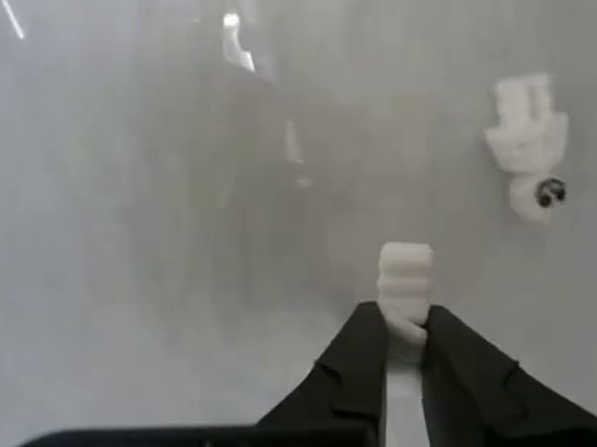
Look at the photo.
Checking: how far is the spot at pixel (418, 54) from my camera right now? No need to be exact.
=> 110 millimetres
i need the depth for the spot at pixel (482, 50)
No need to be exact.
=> 112 millimetres
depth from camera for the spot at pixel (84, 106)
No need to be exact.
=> 101 millimetres
